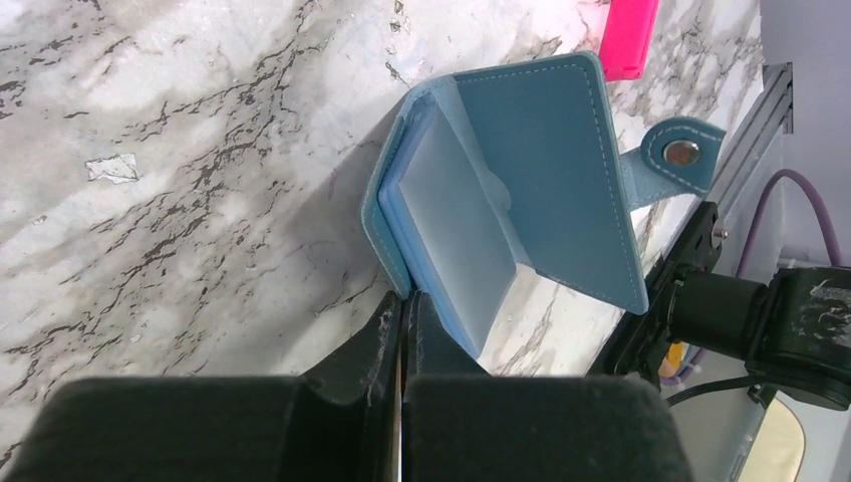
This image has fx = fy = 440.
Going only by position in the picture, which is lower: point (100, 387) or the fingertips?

In the picture, point (100, 387) appears lower than the fingertips.

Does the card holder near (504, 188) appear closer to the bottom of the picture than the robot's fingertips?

No.

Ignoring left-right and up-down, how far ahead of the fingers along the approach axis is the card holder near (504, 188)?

5.0 cm.

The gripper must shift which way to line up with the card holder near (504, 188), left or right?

Should be right.

